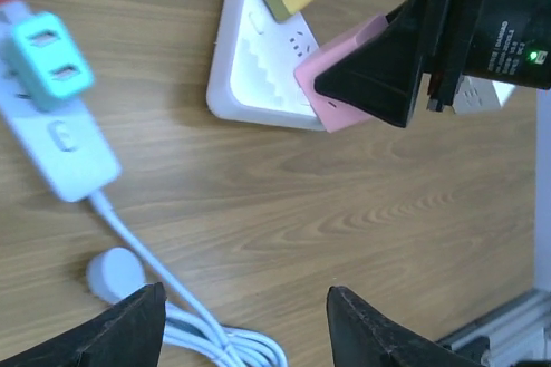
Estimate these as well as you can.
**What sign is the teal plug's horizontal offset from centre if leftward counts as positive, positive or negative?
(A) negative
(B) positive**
B

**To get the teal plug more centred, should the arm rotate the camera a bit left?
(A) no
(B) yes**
B

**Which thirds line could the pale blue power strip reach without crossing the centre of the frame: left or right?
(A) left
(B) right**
A

